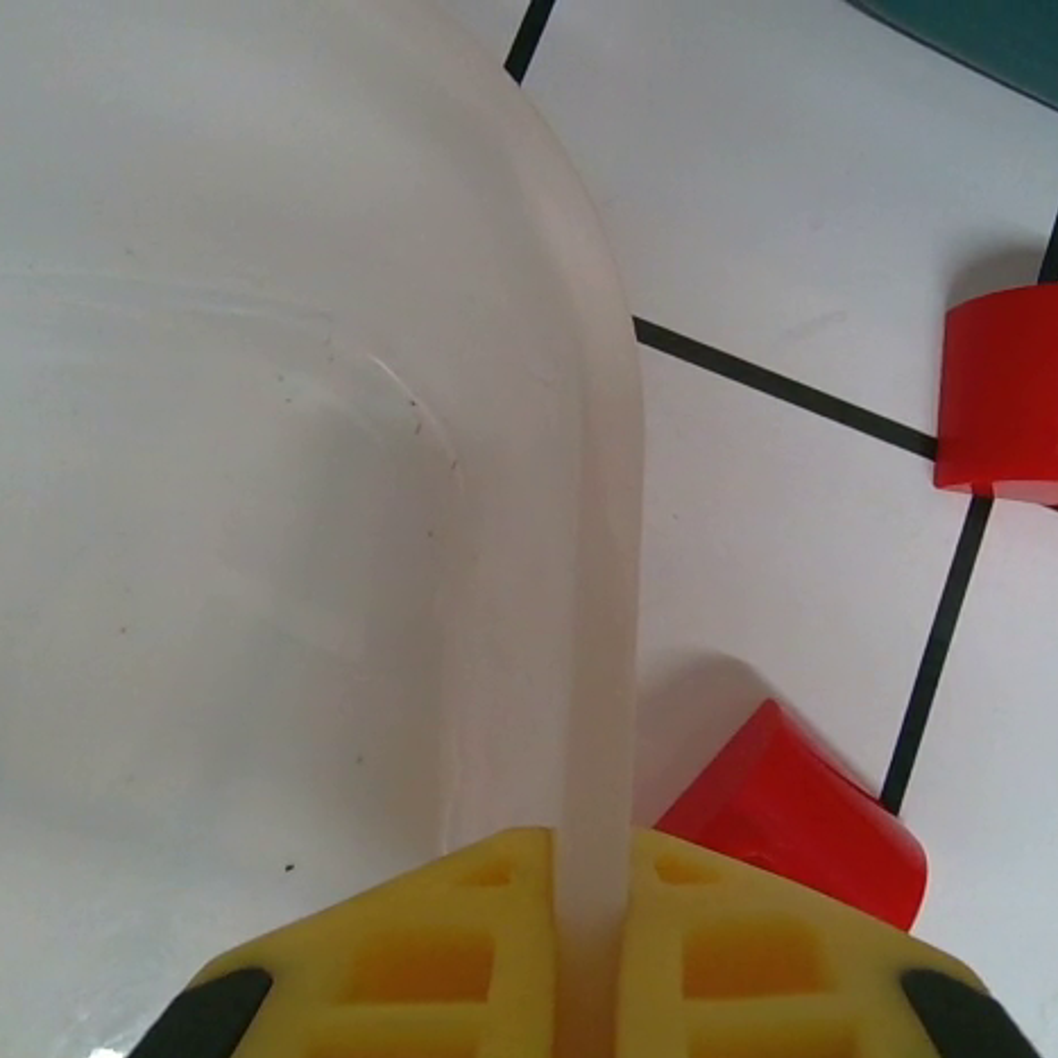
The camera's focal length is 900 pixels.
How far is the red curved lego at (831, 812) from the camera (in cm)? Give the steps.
Actual size ≈ 3.4 cm
Edges: (711, 763), (922, 849)
Size in the image = √((922 − 711)² + (849 − 763)²) = 228 px
Distance from the camera = focal length × actual size ÷ size in the image = 900 × 3.4 ÷ 228 = 13.4 cm
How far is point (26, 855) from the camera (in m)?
0.128
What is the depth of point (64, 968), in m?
0.127
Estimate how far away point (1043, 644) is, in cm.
15.0
